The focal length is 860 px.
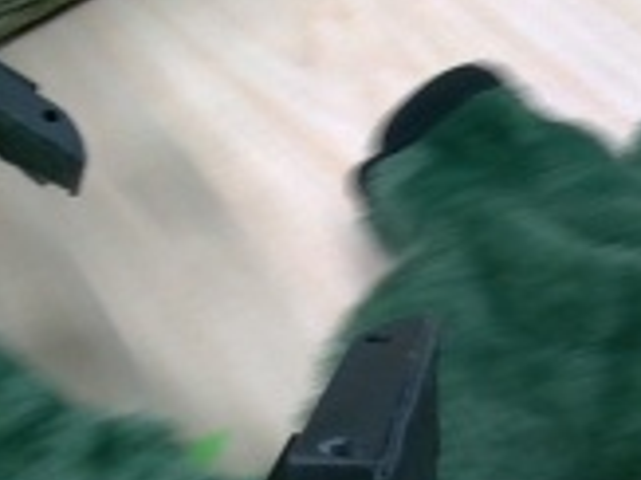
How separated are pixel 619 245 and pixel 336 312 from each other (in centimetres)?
8.2

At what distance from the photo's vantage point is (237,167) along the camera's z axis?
0.852ft

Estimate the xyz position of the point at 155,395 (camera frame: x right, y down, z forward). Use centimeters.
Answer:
(-3.9, 3.8, 21.8)

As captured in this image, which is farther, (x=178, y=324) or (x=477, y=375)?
(x=178, y=324)

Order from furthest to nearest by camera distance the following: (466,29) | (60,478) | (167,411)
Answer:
1. (466,29)
2. (167,411)
3. (60,478)

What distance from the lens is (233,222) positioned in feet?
0.81

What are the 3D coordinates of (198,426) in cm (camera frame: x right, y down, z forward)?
(-2.8, 4.4, 20.9)

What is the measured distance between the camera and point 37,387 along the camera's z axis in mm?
184

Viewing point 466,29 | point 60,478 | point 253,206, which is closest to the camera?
point 60,478

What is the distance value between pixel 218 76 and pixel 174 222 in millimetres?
58

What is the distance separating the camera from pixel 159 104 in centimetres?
28.7

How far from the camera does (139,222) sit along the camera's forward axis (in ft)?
0.84

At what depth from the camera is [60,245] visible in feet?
0.85

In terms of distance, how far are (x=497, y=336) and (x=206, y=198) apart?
122 millimetres

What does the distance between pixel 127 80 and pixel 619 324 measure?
0.20 m

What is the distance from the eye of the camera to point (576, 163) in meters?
0.18

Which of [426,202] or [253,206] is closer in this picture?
[426,202]

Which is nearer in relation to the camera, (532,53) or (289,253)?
(289,253)

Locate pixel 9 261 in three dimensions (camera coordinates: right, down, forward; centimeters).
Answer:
(-8.4, 0.7, 26.2)

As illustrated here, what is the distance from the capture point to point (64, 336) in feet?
0.78

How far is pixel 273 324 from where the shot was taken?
22.1cm

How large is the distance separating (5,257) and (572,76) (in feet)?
0.55
